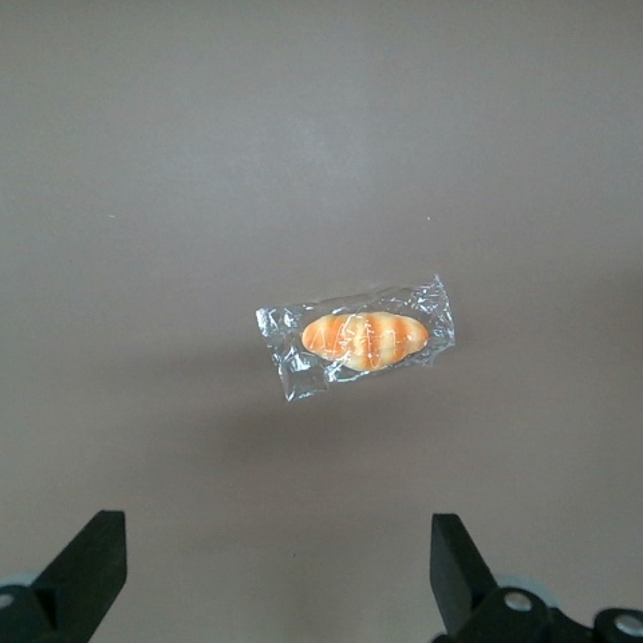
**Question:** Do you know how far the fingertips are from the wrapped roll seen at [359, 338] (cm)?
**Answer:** 39.5 cm

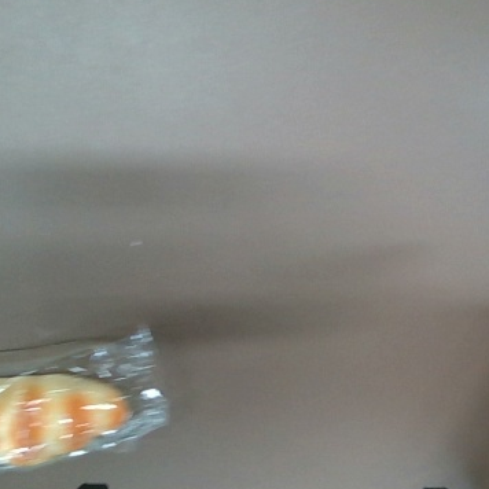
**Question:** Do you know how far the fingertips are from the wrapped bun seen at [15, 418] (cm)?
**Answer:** 28.5 cm

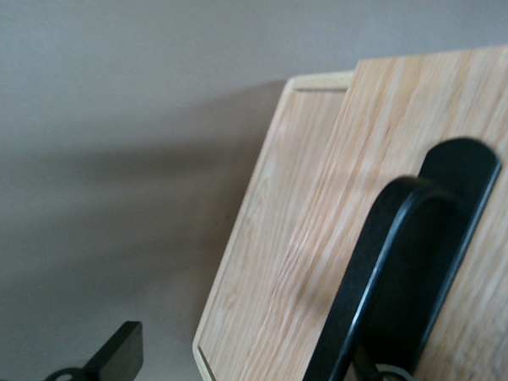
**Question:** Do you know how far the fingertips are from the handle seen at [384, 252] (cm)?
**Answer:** 8.4 cm

